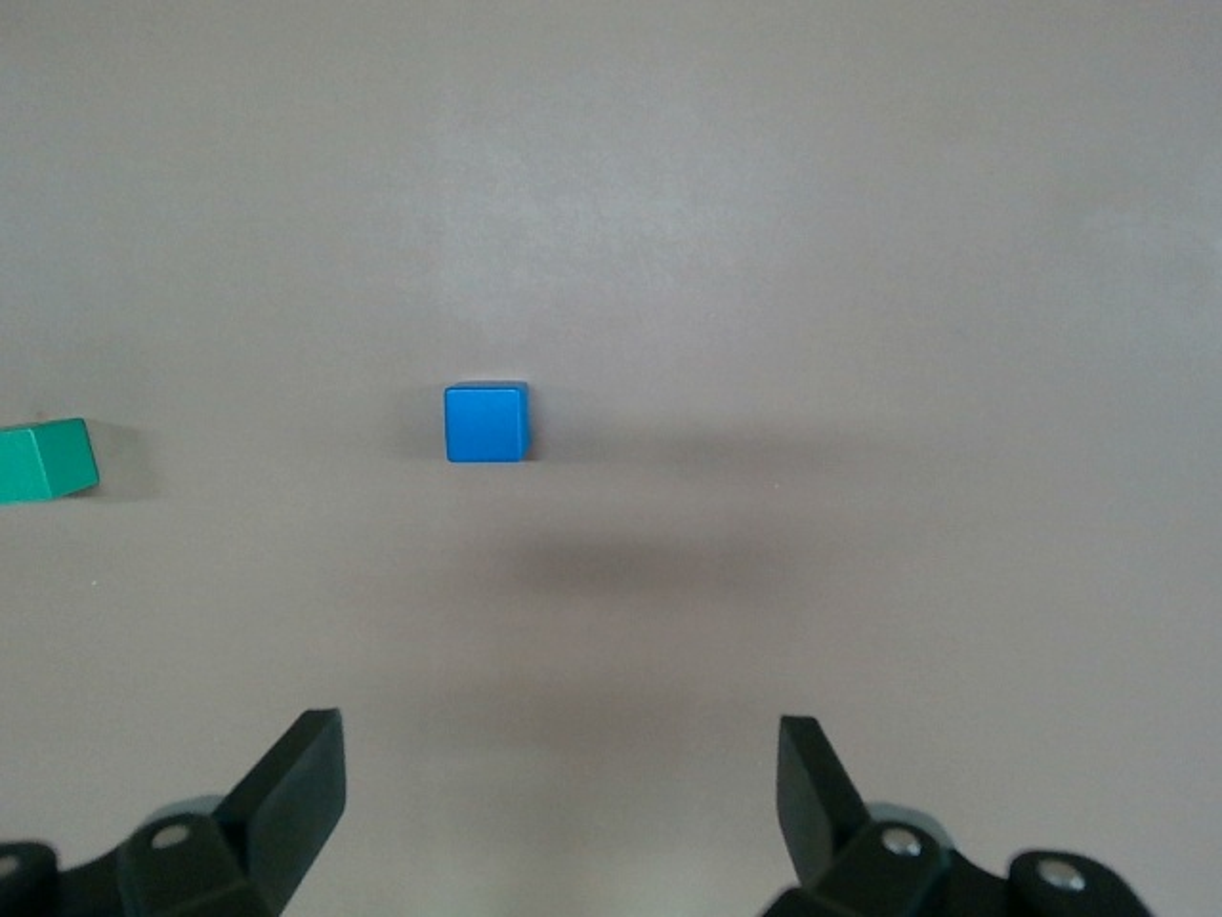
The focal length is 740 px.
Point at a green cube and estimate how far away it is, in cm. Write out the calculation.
Location: (44, 459)
Edge pixels: (42, 424), (51, 499)
Size in the image = √((51 − 42)² + (499 − 424)²) = 76 px
Physical size ≈ 5.2 cm
Depth = focal length × physical size / size in the image = 740 × 5.2 / 76 = 50.6 cm
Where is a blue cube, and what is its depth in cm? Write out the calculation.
Location: (489, 423)
Edge pixels: (445, 423), (529, 423)
Size in the image = 529 − 445 = 84 px
Physical size ≈ 5.5 cm
Depth = focal length × physical size / size in the image = 740 × 5.5 / 84 = 48.5 cm
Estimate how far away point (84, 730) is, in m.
0.581
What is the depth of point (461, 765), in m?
0.588
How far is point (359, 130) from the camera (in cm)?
49.3
